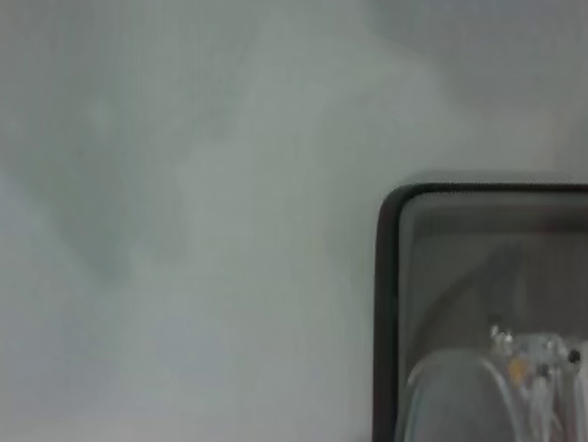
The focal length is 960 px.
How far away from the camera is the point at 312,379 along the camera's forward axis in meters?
0.217

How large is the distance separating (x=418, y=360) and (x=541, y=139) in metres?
0.057

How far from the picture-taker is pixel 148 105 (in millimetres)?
206

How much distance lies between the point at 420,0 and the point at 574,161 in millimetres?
51

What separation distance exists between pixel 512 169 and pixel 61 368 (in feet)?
0.360

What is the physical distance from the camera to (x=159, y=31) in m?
0.206

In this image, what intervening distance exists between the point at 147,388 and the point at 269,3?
88mm

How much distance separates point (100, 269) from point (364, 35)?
77 millimetres

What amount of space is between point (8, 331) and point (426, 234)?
0.095 meters

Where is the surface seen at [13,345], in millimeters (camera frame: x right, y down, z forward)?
(-61, 27, 205)

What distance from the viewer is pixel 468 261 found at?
22.4 cm

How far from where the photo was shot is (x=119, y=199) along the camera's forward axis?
20.7 cm

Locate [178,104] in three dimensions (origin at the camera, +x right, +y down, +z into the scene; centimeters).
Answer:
(-2.5, -2.5, 20.8)

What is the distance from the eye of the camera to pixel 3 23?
200 mm

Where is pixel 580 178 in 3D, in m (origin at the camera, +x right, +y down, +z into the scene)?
(0.065, -0.010, 0.224)

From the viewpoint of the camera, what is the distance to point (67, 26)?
203mm

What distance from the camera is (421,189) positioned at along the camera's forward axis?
0.220 m

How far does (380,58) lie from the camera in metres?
0.214
